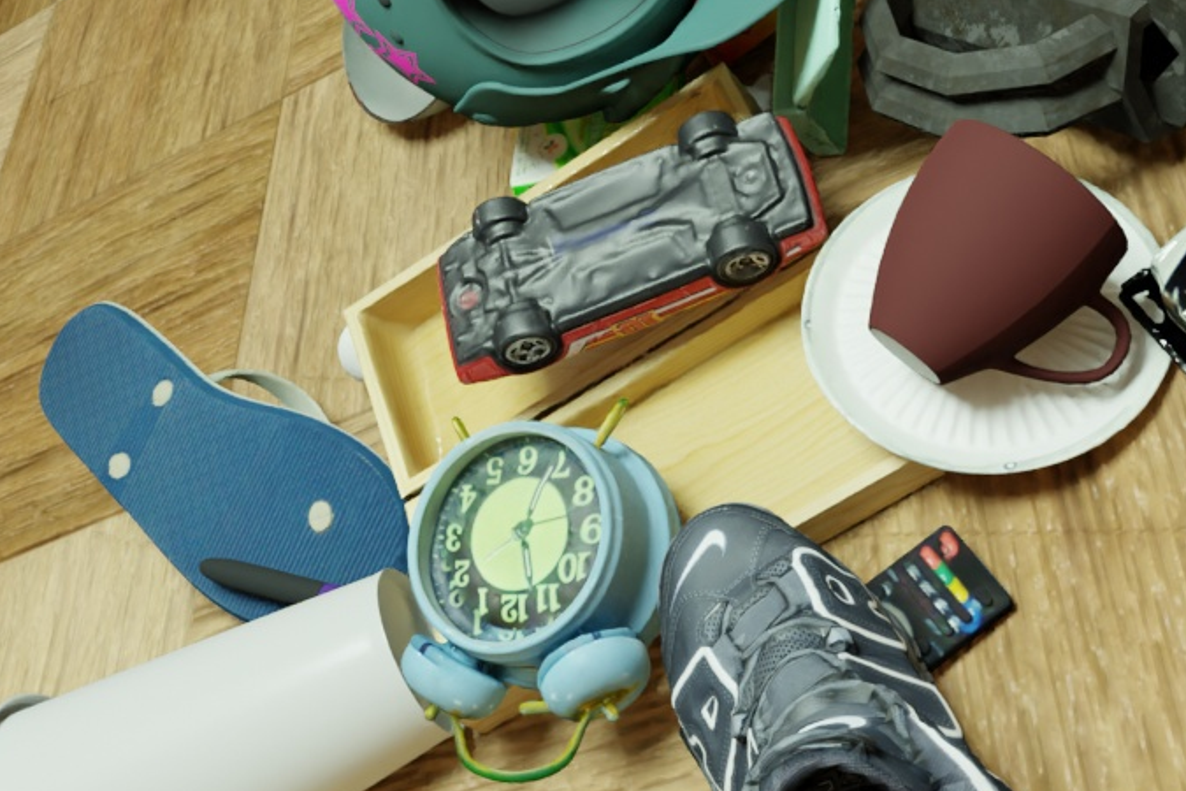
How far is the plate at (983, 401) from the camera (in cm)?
69.1
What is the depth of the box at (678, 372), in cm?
78.5
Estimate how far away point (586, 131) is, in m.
0.906
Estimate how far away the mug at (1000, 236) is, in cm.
65.0
